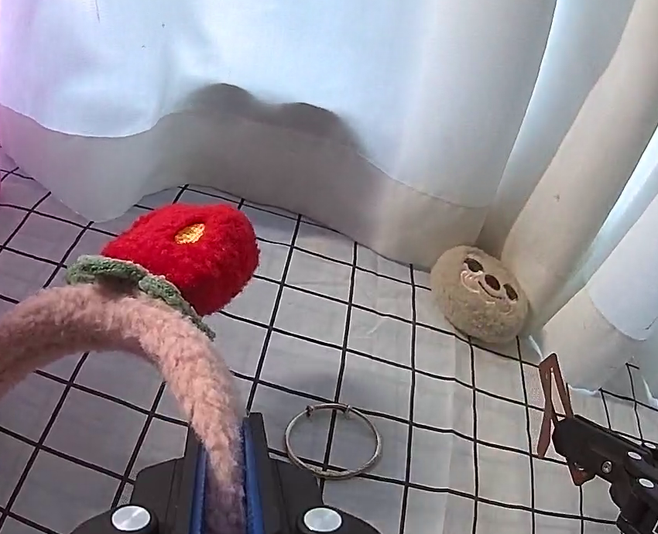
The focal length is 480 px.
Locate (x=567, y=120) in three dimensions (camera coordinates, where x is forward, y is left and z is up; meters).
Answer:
(0.266, -0.156, 0.093)

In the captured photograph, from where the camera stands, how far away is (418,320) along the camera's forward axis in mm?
333

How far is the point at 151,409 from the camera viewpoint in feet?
0.738

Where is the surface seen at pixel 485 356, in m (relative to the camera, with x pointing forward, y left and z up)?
(0.330, -0.116, -0.062)

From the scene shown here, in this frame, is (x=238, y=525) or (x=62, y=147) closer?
(x=238, y=525)

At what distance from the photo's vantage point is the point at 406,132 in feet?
0.976

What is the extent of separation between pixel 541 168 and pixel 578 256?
0.209 feet

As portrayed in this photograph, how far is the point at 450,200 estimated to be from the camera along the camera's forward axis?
317 millimetres

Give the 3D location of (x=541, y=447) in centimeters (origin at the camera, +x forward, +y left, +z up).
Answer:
(21.3, -11.3, -8.7)

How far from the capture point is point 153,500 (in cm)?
7.9

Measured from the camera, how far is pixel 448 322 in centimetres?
34.0

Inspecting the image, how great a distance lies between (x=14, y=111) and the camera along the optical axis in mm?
274

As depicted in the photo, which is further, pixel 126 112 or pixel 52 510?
pixel 126 112

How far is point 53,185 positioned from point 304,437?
250mm

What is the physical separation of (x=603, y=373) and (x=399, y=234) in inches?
7.73

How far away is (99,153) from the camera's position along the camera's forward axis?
280 mm

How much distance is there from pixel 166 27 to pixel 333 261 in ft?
0.651

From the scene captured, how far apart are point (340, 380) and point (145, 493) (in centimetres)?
20.0

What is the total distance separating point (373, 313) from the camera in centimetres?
32.5

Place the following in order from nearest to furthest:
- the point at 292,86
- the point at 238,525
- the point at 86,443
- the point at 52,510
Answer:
the point at 238,525 → the point at 52,510 → the point at 86,443 → the point at 292,86

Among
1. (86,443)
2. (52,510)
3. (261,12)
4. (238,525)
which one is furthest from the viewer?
(261,12)

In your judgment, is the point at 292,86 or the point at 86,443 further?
the point at 292,86

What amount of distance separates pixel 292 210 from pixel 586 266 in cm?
23.1
